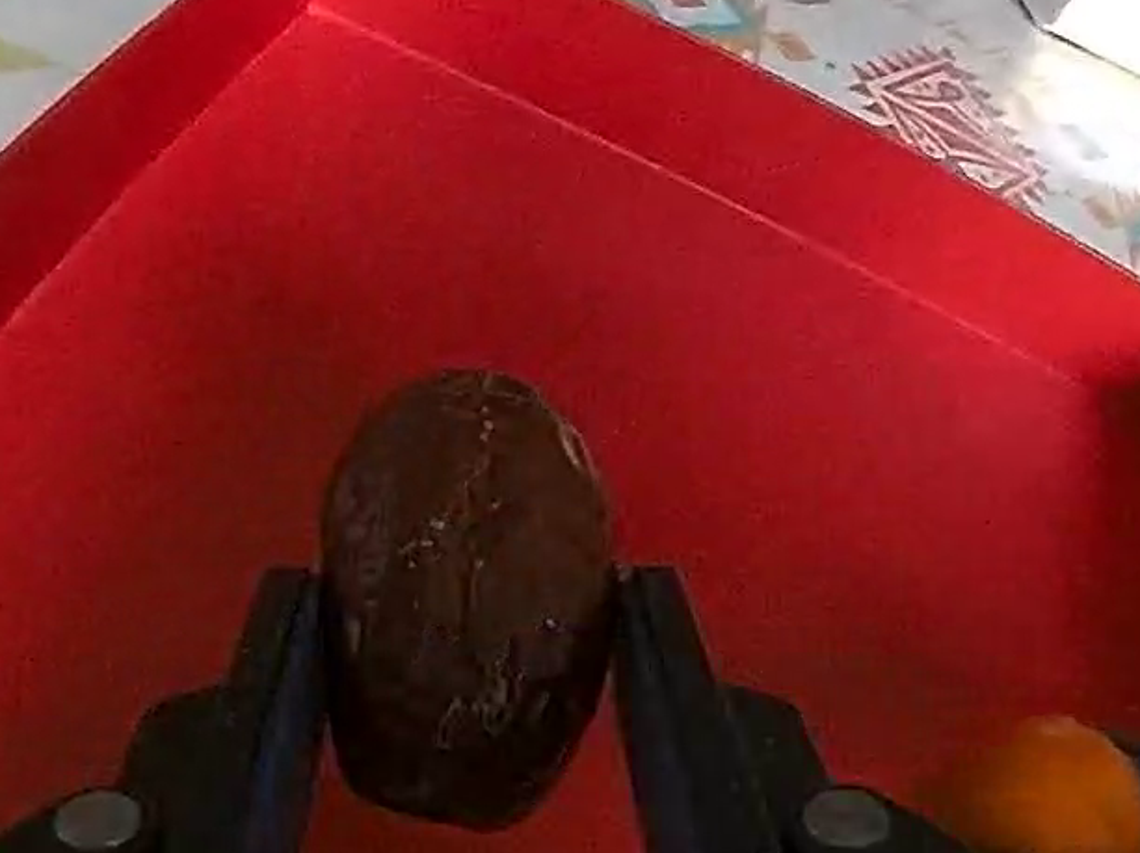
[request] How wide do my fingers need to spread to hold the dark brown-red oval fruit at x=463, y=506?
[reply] ~28 mm
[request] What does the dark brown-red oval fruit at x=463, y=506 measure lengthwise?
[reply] ~48 mm
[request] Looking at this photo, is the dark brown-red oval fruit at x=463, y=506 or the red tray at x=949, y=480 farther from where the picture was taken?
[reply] the red tray
